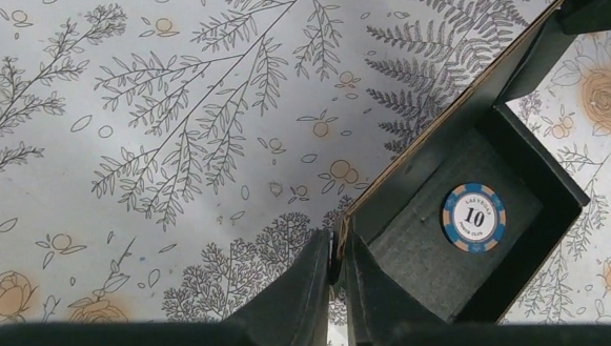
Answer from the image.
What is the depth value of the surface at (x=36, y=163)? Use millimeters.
220 mm
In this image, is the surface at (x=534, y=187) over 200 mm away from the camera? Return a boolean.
True
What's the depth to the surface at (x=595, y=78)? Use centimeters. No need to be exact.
29 cm
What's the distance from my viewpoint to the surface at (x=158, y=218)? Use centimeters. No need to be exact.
23 cm
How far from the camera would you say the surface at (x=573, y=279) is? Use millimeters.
266 mm
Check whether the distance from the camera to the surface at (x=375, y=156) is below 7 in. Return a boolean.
False
